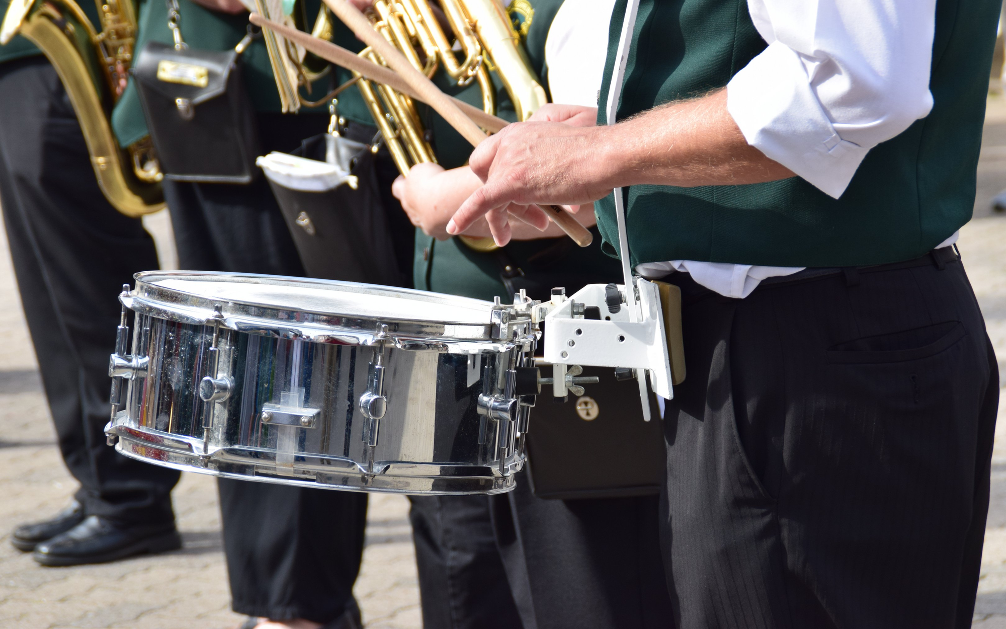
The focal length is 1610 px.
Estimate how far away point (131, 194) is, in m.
2.445
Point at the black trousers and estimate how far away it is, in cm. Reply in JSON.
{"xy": [265, 516], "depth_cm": 210.2}
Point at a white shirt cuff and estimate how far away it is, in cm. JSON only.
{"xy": [790, 120], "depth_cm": 115.8}
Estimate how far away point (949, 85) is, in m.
1.244
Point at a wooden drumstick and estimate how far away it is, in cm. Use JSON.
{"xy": [369, 69], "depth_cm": 148.4}
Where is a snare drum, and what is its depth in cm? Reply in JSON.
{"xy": [323, 383], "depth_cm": 136.8}
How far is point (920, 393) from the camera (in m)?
1.263
